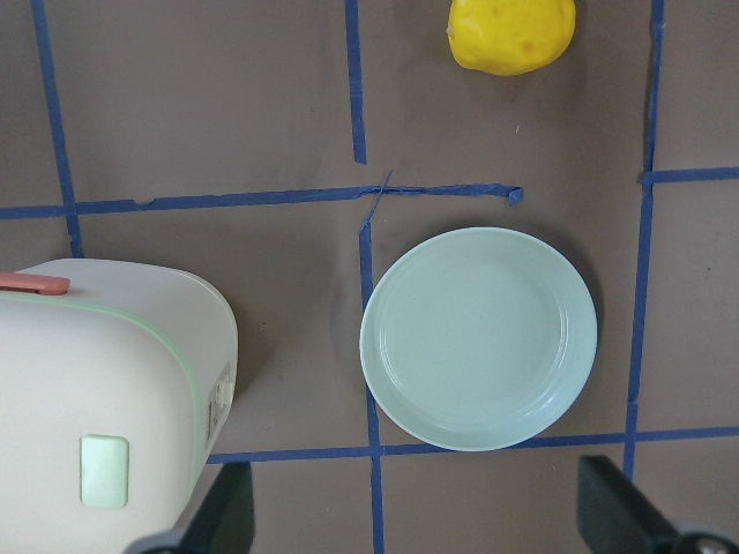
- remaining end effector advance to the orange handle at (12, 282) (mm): 161
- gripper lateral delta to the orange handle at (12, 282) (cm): 22.7 to the left
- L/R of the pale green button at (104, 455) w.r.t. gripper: left
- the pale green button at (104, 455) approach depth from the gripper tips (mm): 129
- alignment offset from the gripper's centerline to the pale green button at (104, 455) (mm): 160 to the left and 52 down
